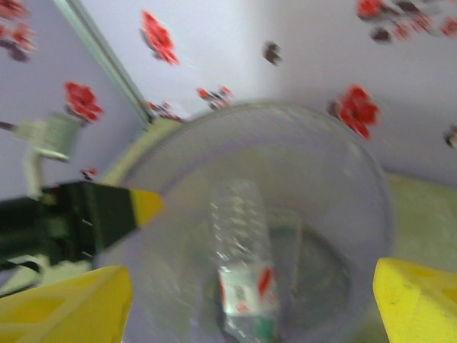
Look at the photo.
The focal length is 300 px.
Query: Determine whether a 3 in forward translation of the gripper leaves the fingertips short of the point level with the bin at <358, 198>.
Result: yes
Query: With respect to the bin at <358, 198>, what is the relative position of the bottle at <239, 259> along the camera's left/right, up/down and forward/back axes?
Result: left by 4.6 in, down by 3.1 in and forward by 2.5 in
